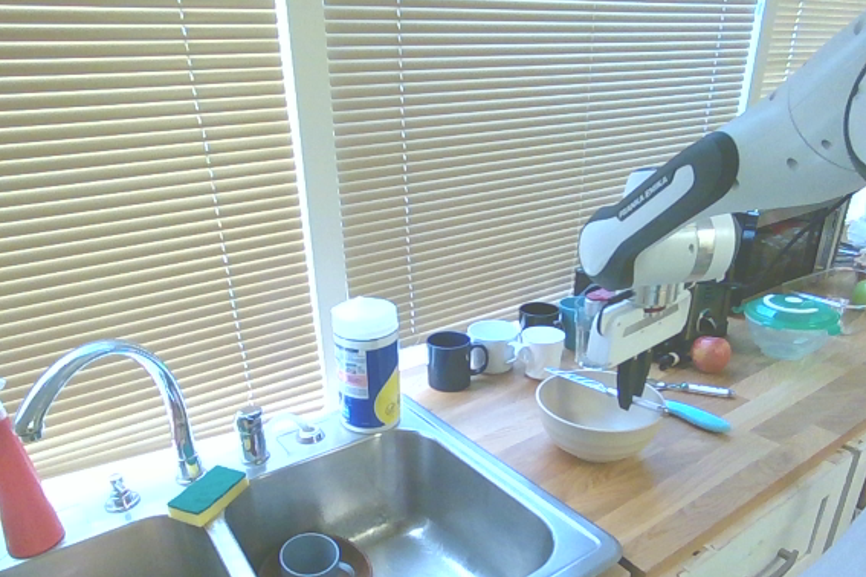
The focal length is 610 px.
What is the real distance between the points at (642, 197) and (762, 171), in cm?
12.2
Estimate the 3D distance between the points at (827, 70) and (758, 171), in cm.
8.8
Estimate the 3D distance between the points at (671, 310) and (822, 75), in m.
0.472
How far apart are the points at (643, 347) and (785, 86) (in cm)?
42.9
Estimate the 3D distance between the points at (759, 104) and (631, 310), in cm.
34.0
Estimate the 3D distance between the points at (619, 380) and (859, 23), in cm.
54.9
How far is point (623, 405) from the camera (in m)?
0.908
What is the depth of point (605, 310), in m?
0.798
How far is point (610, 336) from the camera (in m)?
0.797
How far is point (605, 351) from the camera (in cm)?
80.4
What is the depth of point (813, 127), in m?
0.456
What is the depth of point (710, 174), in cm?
52.9
